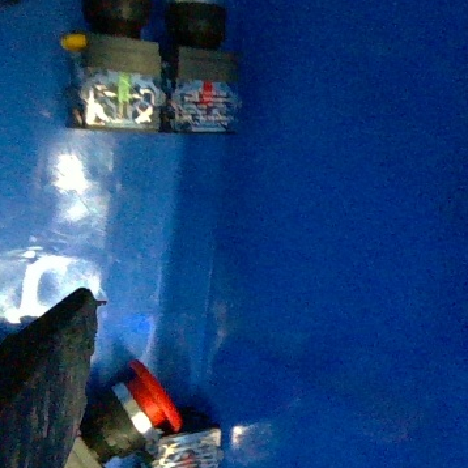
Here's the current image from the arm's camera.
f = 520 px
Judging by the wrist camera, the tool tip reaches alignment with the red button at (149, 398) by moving down.
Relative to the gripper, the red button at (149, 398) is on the left.
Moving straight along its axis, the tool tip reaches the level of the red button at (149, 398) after 0.074 metres.
